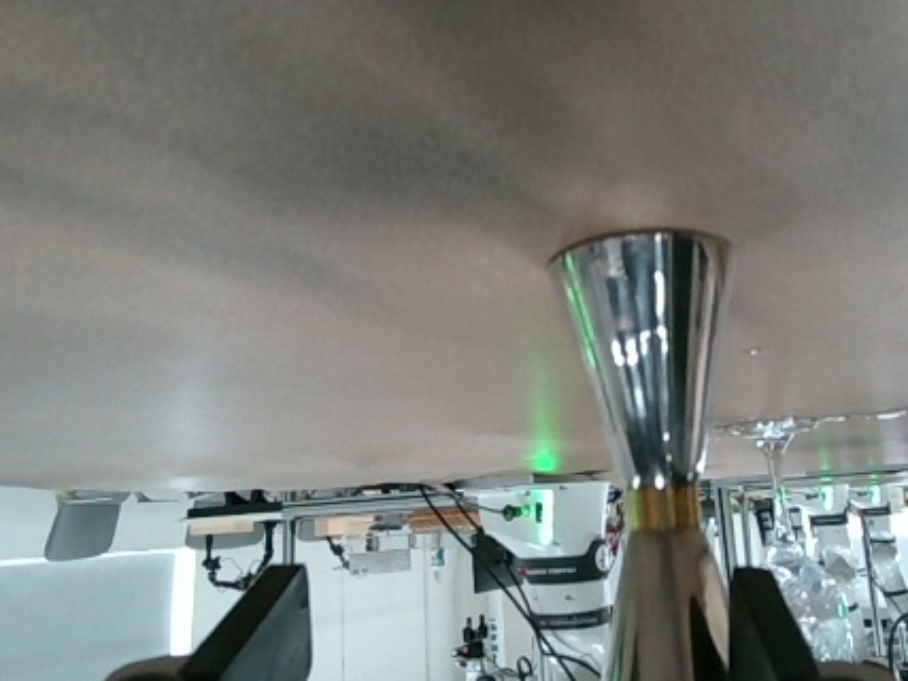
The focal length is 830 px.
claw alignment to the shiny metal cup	right by 1.0 inches, up by 2.6 inches
